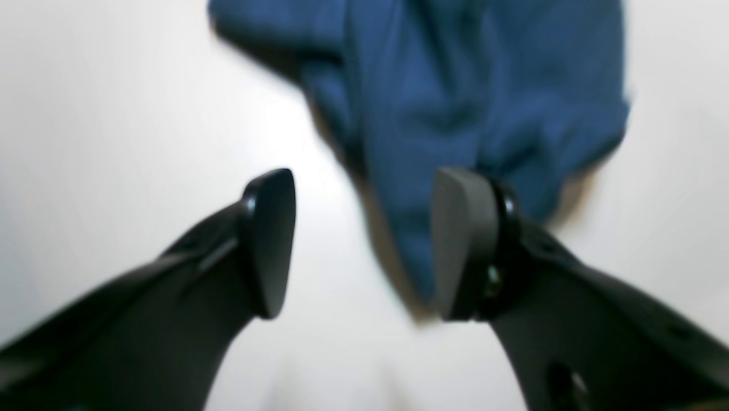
Checking: how far is pixel 658,189 from pixel 50,64, in meters? Answer in a sentence.
=> My estimate is 0.438 m.
Is the camera more than 0.2 m away from pixel 50,64? (yes/no)
=> yes
Is the gap between the camera and pixel 305,170 smaller than 0.41 m? (yes/no)
=> yes
Find the real distance, not the image one, between pixel 514,136 and pixel 603,144. In meters, please. Tell me briefly.
=> approx 0.059 m
